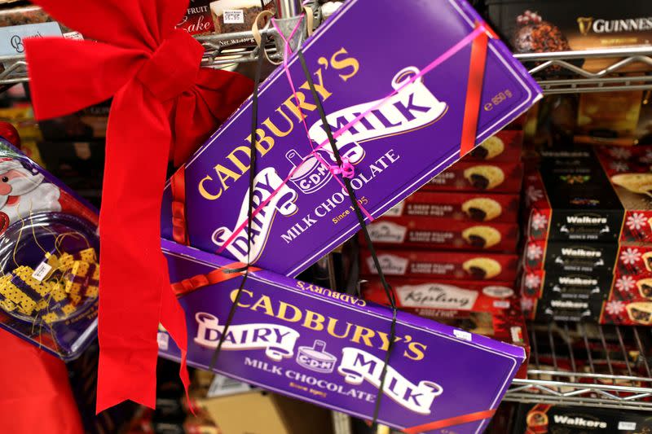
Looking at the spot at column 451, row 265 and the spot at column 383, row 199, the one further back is the spot at column 451, row 265.
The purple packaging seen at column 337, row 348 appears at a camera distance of 70.5 centimetres.
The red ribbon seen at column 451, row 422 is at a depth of 72.4 centimetres.
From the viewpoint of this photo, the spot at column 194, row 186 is 66.4 centimetres away.
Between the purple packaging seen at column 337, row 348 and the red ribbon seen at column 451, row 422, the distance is 14.4 centimetres.
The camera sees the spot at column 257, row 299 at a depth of 69.6 centimetres.
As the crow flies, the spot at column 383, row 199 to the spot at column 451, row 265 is 21.3 centimetres.
